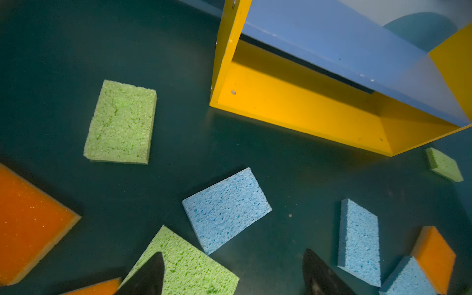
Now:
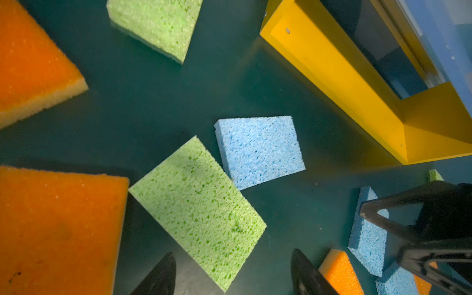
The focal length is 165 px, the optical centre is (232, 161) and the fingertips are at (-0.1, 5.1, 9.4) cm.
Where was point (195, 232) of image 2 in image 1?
out of view
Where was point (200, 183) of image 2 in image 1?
[173, 262]
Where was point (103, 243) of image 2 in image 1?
out of view
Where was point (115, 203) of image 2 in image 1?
out of view
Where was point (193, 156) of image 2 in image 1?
[164, 243]
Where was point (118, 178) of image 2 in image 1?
[110, 282]
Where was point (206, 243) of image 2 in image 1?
out of view
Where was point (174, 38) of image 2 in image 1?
[135, 154]
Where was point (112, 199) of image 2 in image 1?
out of view
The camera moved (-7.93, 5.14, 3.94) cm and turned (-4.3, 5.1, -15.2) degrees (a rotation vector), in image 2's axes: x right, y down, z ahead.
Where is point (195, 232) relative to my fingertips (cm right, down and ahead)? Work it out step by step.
In image 1: out of view, so can't triangulate
Depth by eye ≈ 14.1 cm
Right of the camera ≈ -3.2 cm
Down from the camera ≈ 5.6 cm
Offset = (right, down, depth) − fingertips = (-3.2, 5.6, 14.1) − (-0.1, 5.1, 9.4) = (-3.1, 0.5, 4.7) cm
Would the fingertips close on that exact spot? no
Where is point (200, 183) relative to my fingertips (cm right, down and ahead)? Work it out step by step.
In image 1: (173, 262)
Lens distortion: small
Corrected for the turn = (173, 262) rotated by (4.3, -5.1, 15.2) degrees = (135, 229)
Shift in x = 135 − 200 = -65 px
Pixels from centre = 135 − 232 = -97 px
Depth = (focal length × move right − pixels from centre × move ahead) / shift = (165 × (-7.93) − (-97) × 3.94) / (-65) = (-1308.45 − (-382.18)) / (-65) = -926.27 / (-65) = 14.3 cm
Right of the camera ≈ -2.7 cm
Down from the camera ≈ 1.7 cm
Offset = (right, down, depth) − fingertips = (-2.7, 1.7, 14.3) − (-0.1, 5.1, 9.4) = (-2.6, -3.4, 4.9) cm
Would the fingertips close on that exact spot? no
